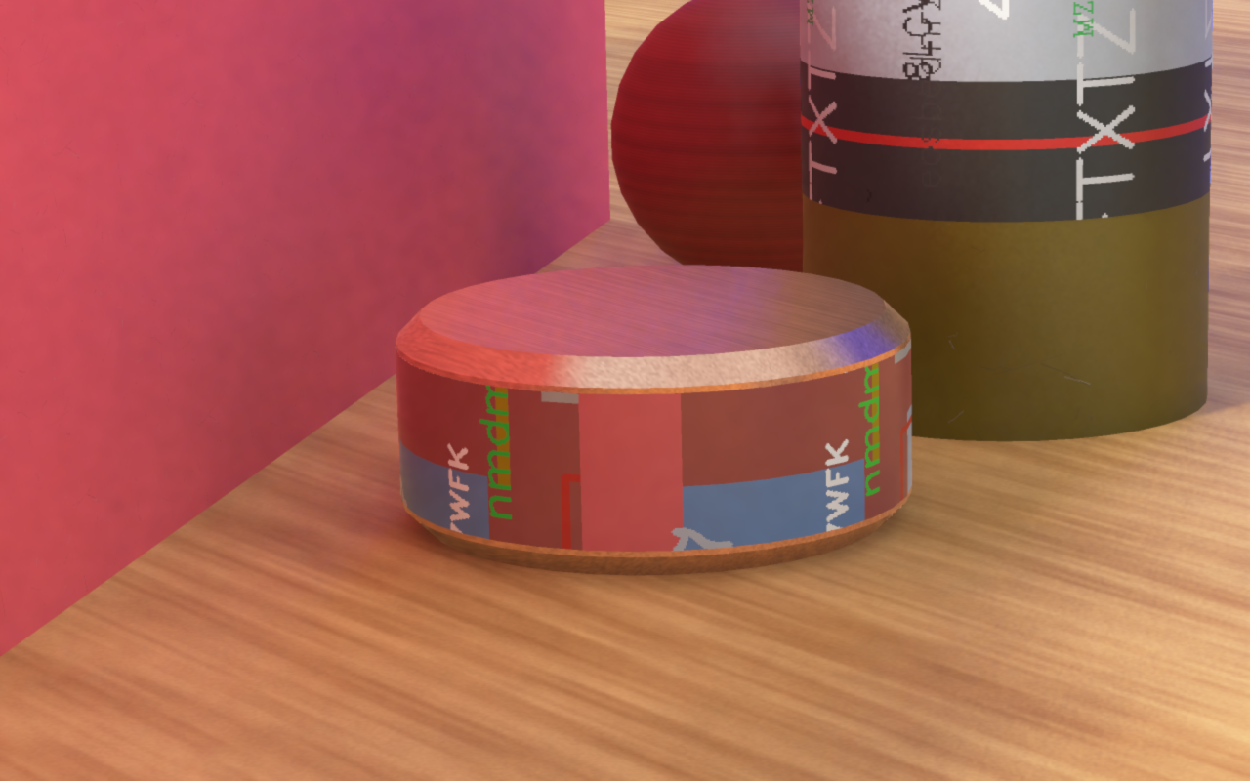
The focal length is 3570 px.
Operator: Is pixel (x=24, y=698) further back in the scene than pixel (x=708, y=276)? True or false?
Robot: false
Operator: Is the can at pixel (x=654, y=418) further back in the scene than pixel (x=938, y=270)? True or false?
Robot: false
Operator: Is pixel (x=497, y=437) further back in the scene than pixel (x=1217, y=143)? True or false?
Robot: false
Operator: Is pixel (x=287, y=325) further back in the scene than pixel (x=71, y=192)? True or false?
Robot: true
Operator: What distance separates the can at pixel (x=654, y=418) from pixel (x=938, y=270)?
Robot: around 10.5 cm
Operator: Find the real distance, not the image one, between pixel (x=708, y=276) and pixel (x=71, y=192).
Robot: around 12.1 cm
